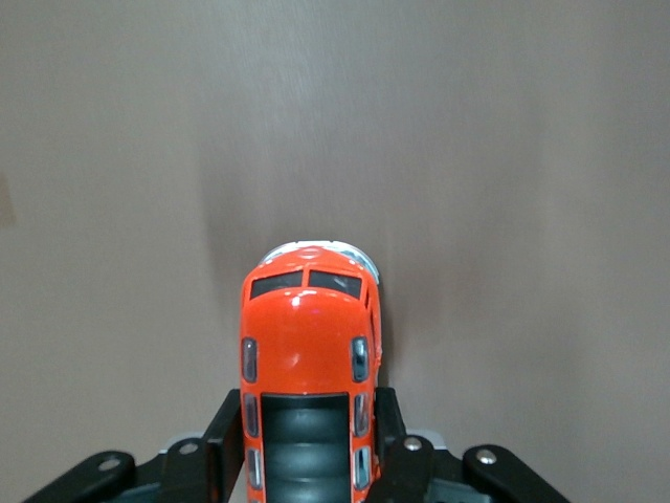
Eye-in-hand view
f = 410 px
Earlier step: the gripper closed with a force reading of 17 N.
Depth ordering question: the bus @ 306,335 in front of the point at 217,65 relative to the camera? Yes.
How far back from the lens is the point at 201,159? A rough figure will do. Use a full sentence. The point at 201,159 sits 16 cm from the camera.
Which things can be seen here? A toy vehicle, the two jaws of a black gripper, and a plain grey surface are in view.
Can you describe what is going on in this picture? A black gripper is at the bottom of the view, with a glossy orange toy vehicle between its two jaws. Behind it is a plain, smooth greyish surface with soft shadows and reflections.
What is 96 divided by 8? 96 divided by 8 is 12.
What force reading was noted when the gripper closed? The force reading was 17 N.
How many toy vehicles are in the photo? There is one toy vehicle.
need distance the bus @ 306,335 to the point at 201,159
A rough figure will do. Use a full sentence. The distance separating the bus @ 306,335 and the point at 201,159 is roughly 9 cm.
